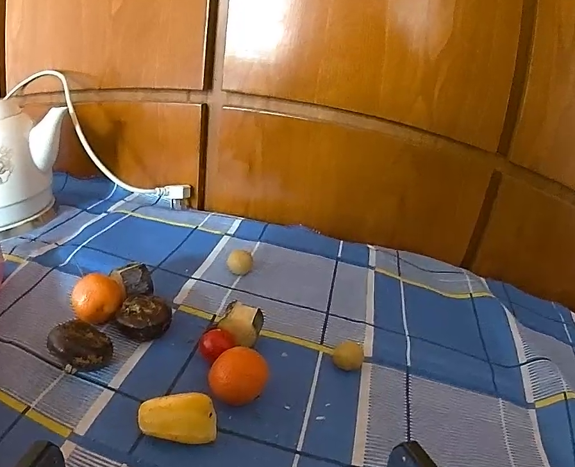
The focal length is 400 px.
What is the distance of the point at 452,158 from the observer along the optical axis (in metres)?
0.481

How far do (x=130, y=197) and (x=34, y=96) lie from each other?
25.5cm

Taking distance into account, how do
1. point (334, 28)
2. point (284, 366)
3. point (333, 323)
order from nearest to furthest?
point (284, 366) < point (333, 323) < point (334, 28)

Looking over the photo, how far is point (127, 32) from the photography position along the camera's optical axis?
0.473 m

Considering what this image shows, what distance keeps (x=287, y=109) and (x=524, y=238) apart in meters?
0.369

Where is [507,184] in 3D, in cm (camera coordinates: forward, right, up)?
(47.6, 29.8, 8.2)

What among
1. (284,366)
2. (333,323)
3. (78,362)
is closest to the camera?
(78,362)

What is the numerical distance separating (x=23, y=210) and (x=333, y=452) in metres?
0.435

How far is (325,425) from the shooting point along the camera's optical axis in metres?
0.243

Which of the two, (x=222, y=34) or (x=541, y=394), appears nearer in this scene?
(x=541, y=394)

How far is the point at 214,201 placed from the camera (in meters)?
0.558

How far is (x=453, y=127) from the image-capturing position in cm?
46.5

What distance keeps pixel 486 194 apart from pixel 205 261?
377 mm

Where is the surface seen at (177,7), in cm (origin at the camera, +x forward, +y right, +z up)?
(45.4, -12.8, 31.3)

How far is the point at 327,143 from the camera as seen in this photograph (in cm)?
50.3

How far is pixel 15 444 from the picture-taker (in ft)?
0.553

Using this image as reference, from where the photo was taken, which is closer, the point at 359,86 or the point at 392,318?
the point at 392,318

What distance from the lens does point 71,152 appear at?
0.557m

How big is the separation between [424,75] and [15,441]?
54.1cm

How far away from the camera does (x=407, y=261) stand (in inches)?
19.36

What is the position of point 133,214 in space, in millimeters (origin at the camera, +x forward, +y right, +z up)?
(489, -198, 31)

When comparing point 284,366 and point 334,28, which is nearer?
point 284,366

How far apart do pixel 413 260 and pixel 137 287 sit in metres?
0.348
